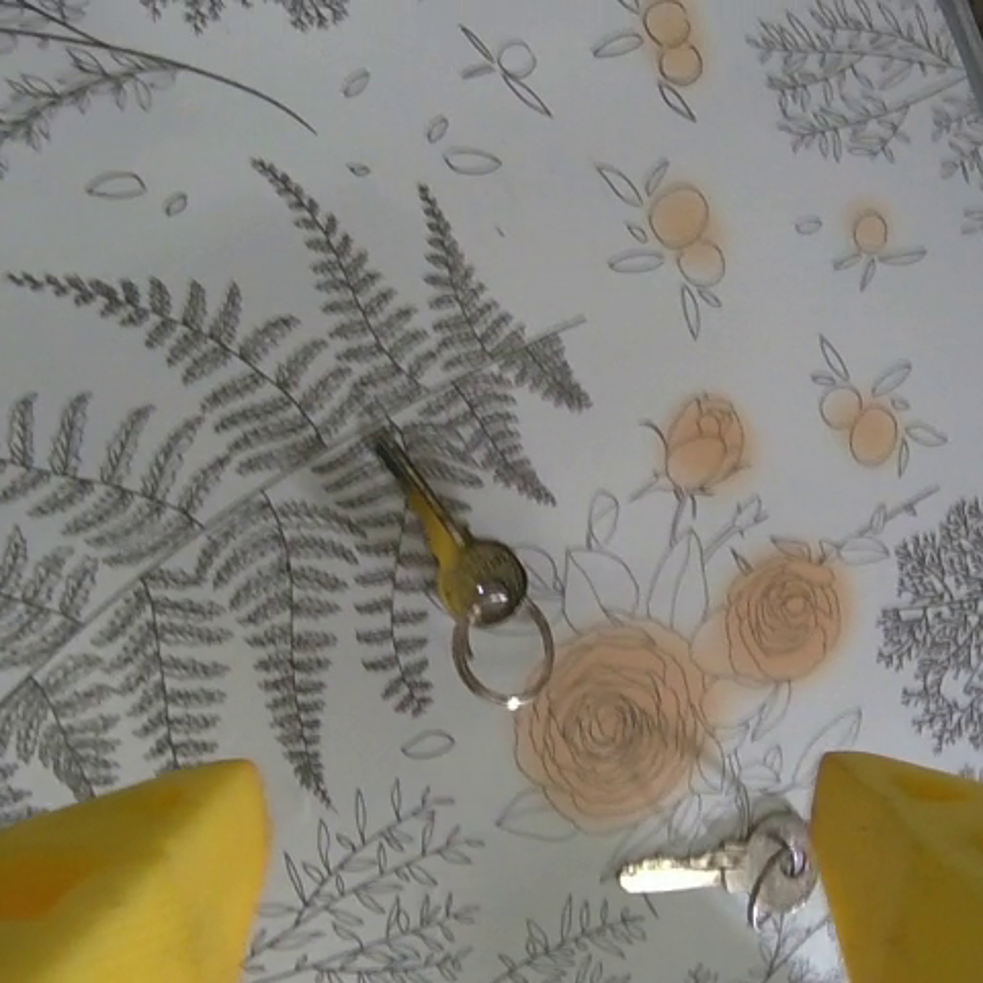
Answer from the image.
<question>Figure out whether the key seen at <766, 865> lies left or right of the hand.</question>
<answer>right</answer>
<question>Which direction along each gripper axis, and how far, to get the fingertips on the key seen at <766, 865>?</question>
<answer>4.8 cm to the right; 6.8 cm down; 4.7 cm forward</answer>
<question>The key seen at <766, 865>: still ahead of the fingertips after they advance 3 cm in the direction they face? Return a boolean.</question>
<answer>true</answer>
